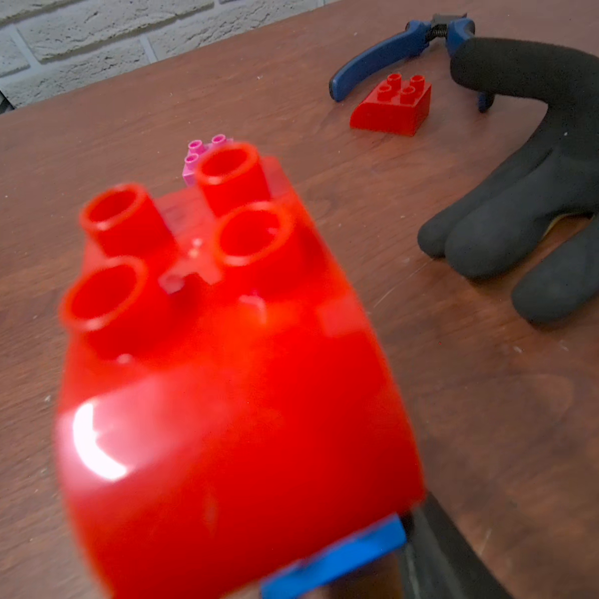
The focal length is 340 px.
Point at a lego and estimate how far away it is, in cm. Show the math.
Location: (394, 109)
Endpoints: (365, 98), (429, 107)
Apparent size = √((429 − 365)² + (107 − 98)²) = 65 px
Actual size ≈ 4.3 cm
Distance from the camera = focal length × actual size / apparent size = 340 × 4.3 / 65 = 22.5 cm
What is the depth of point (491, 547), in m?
0.09
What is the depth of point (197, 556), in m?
0.06
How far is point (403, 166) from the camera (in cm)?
20.2
